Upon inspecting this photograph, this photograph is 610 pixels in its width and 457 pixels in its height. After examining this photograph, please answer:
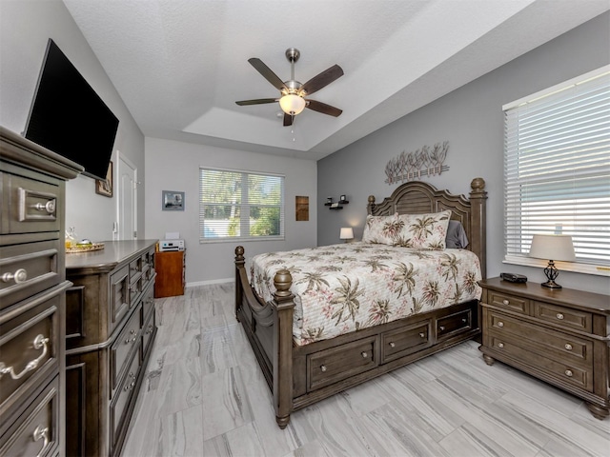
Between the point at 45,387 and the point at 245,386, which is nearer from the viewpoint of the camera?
the point at 45,387

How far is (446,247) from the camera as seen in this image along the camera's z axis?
2.85 m

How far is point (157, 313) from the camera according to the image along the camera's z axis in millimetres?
3338

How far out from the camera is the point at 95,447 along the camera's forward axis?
1.10 m

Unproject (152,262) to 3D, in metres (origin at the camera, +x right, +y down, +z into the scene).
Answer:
(-1.59, 0.35, 2.57)

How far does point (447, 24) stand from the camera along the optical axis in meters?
2.25

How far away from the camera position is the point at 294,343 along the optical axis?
5.19 ft

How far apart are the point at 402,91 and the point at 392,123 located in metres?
1.02

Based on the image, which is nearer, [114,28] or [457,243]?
[114,28]

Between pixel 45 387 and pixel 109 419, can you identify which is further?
pixel 109 419

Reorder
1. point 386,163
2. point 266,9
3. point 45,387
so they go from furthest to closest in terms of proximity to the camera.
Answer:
1. point 386,163
2. point 266,9
3. point 45,387

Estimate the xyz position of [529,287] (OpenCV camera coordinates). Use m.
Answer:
(1.89, 0.49, 2.09)

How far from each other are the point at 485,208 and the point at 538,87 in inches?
46.7

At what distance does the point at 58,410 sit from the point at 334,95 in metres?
4.04

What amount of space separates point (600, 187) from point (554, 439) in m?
1.85

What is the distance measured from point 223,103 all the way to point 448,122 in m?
3.27

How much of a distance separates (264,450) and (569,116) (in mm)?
3389

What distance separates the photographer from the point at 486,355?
2.16 metres

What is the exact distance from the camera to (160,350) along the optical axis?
93.8 inches

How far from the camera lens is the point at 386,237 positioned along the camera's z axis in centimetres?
331

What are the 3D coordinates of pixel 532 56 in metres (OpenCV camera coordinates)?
(2.14, -1.62, 2.33)

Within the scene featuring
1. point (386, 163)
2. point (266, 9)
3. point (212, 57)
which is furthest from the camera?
point (386, 163)

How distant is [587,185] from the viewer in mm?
2018
